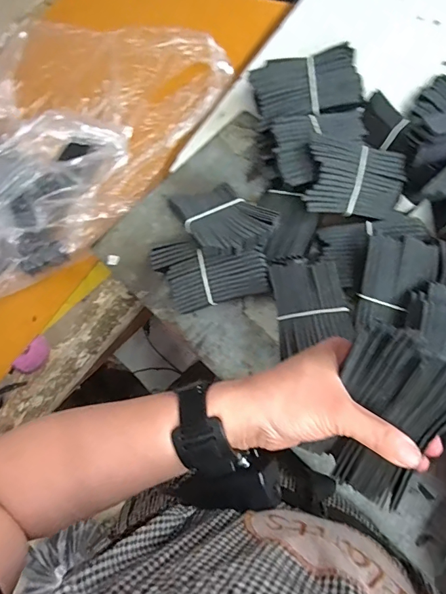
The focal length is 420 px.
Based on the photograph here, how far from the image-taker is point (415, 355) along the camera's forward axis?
0.839ft

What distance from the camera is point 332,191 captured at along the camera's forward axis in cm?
41.0

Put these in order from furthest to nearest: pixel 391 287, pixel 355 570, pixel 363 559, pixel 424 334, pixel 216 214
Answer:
pixel 216 214
pixel 391 287
pixel 424 334
pixel 363 559
pixel 355 570

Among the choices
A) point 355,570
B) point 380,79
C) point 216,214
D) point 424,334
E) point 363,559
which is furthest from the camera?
point 380,79

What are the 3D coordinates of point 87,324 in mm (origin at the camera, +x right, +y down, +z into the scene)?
(-181, 37, 557)

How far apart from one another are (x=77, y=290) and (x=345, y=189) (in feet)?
1.217

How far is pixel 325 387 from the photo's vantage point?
259 mm

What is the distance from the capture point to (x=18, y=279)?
0.554 meters

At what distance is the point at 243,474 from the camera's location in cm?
29.1

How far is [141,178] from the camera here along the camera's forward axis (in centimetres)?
56.9

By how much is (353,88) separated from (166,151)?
24.9 centimetres

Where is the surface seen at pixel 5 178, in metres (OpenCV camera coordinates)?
(-0.265, -0.144, 0.509)

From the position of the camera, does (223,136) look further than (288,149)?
Yes

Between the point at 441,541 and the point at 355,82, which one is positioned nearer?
the point at 441,541

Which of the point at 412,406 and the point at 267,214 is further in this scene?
the point at 267,214

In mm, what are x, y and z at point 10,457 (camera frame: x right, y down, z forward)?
(-141, 107, 278)

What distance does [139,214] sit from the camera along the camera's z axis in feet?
1.665

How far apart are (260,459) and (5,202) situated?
1.457ft

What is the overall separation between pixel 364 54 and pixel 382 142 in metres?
0.141

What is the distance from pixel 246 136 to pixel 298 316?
0.236 metres

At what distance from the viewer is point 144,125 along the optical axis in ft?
1.855

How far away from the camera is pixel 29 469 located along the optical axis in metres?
0.274

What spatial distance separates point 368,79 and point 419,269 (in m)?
0.251
